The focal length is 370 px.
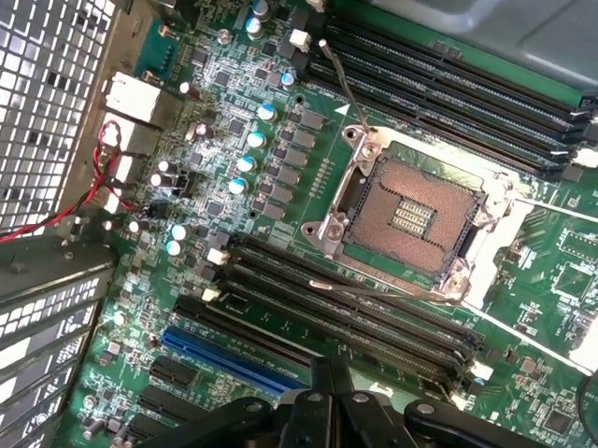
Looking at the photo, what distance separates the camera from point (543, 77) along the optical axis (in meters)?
0.182

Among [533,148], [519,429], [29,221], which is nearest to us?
[29,221]

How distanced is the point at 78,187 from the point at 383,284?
0.167m

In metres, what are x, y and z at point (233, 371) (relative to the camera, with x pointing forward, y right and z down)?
(0.205, -0.036, 0.080)

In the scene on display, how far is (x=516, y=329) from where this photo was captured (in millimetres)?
199

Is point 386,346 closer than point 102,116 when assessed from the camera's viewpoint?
No

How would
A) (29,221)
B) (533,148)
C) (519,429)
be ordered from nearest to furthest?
(29,221) → (533,148) → (519,429)

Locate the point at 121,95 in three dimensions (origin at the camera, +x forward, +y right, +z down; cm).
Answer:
(17.3, -8.4, -6.3)

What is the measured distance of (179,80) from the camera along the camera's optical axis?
20.0 cm

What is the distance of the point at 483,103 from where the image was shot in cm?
18.3

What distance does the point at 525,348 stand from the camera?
0.200 m

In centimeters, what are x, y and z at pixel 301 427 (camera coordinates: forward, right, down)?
(8.7, 0.1, 4.7)

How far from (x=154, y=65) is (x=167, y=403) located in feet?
0.627

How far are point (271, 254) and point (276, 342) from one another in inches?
1.92

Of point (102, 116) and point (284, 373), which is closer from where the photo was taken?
point (102, 116)

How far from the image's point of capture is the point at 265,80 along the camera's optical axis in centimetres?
19.6

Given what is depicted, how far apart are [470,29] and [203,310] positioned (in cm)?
19.8

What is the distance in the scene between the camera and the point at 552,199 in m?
0.189

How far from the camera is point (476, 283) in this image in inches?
7.37

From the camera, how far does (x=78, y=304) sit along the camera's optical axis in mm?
193

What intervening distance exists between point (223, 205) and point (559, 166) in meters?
0.172

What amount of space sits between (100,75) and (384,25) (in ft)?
0.462

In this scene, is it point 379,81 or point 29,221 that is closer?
point 29,221
